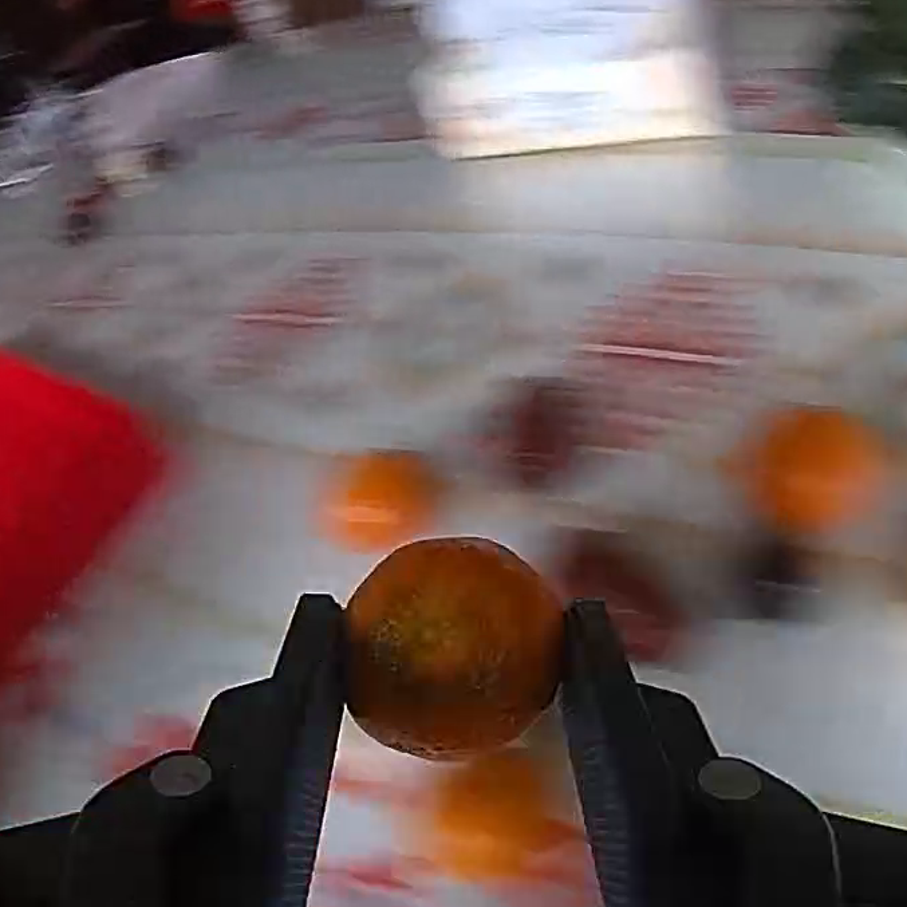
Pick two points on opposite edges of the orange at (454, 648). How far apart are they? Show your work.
Real size ≈ 3.2 cm
Endpoints: (454, 536), (454, 761)
Apparent size = 761 − 536 = 225 px
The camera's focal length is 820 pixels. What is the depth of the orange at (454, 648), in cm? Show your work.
Depth = focal length × real size / apparent size = 820 × 3.2 / 225 = 11.7 cm
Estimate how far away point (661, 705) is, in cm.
9.2
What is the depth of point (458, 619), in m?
0.11
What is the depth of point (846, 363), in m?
0.26
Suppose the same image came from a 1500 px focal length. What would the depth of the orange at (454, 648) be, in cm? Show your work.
Depth = focal length × real size / apparent size = 1500 × 3.2 / 225 = 21.3 cm
